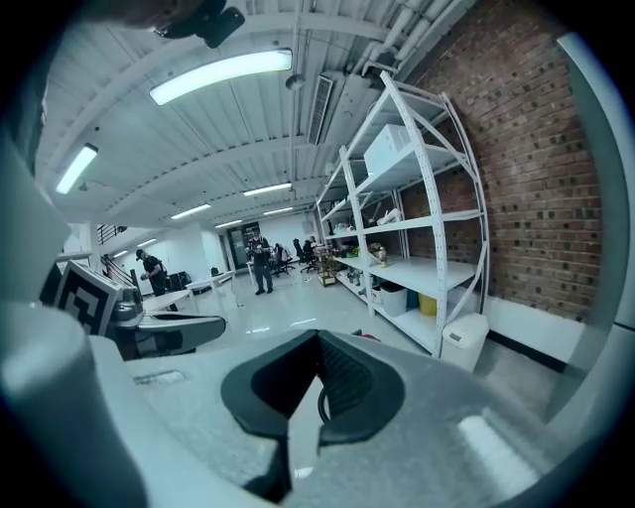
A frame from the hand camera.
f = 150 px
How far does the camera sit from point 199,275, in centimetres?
Estimated at 456.5 centimetres.
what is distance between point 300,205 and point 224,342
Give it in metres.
Around 4.521 metres.
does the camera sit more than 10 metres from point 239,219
No
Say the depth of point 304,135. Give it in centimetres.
About 218.3 centimetres.
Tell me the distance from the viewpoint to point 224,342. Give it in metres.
Roughly 1.533 metres from the viewpoint.
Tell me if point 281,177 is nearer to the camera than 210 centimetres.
No
